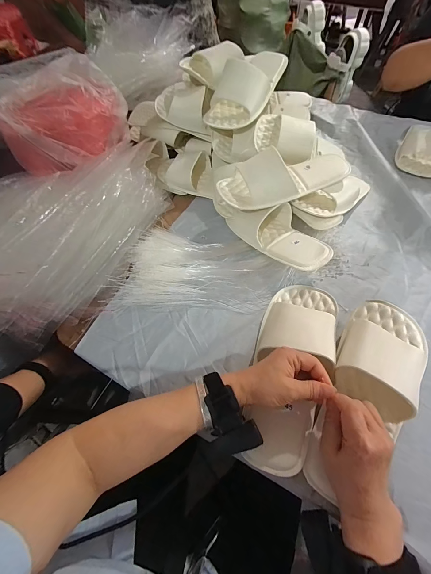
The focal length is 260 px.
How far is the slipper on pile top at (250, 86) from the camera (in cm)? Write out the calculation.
Edges: (263, 52), (224, 130)
True size parallel to the image plane ≈ 19.4 cm
Size in the image = sqrt((263 - 224)^2 + (130 - 52)^2) = 87 px
Distance from the camera = focal length * true size / size in the image = 260 * 19.4 / 87 = 58.0 cm
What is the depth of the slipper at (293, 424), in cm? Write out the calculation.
Edges: (308, 285), (270, 474)
True size parallel to the image plane ≈ 27.4 cm
Size in the image = sqrt((308 - 270)^2 + (474 - 285)^2) = 193 px
Distance from the camera = focal length * true size / size in the image = 260 * 27.4 / 193 = 36.9 cm
